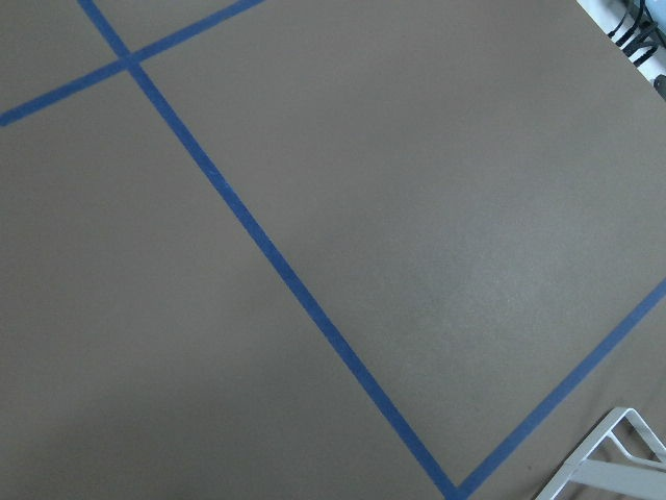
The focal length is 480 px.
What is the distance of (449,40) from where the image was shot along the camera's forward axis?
0.43m

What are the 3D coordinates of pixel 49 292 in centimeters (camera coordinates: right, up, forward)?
(-18.3, -2.8, 30.9)

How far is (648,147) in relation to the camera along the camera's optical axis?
17.39 inches

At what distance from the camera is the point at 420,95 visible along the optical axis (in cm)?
40.7

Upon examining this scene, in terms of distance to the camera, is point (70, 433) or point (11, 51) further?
point (11, 51)

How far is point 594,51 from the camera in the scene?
0.46 meters

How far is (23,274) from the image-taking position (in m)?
0.31

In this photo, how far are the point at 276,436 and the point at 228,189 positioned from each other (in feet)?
0.57

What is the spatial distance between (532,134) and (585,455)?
0.26 m

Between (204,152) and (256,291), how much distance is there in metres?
0.11

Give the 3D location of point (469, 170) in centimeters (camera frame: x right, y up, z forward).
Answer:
(11.2, 6.4, 39.7)

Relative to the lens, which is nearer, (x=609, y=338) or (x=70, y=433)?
(x=70, y=433)

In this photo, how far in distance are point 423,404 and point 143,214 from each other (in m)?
0.24

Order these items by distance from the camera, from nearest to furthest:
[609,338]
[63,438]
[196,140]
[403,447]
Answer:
[63,438] → [403,447] → [196,140] → [609,338]

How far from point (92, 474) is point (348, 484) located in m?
0.16

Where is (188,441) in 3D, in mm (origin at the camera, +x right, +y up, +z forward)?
(-91, -121, 301)

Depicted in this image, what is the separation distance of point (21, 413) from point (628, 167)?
1.654ft

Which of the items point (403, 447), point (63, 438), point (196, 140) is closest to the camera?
point (63, 438)

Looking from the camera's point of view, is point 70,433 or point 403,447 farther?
point 403,447

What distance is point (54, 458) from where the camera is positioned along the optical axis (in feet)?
0.93

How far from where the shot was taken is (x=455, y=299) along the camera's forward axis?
0.36 m

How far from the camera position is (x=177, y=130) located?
13.99 inches

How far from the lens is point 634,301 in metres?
0.39
